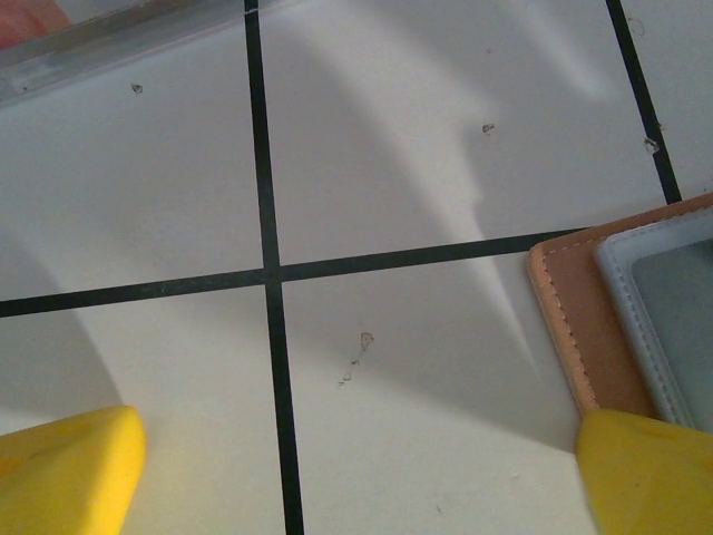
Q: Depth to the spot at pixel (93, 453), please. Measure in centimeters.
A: 7.7 centimeters
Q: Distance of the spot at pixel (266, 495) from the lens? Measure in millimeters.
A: 95 millimeters
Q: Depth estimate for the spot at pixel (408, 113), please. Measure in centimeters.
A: 11.4 centimeters
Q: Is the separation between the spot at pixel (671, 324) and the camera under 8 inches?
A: yes
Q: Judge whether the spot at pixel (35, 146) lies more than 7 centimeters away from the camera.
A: yes
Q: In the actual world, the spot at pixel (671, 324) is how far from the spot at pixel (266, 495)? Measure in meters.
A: 0.094 meters
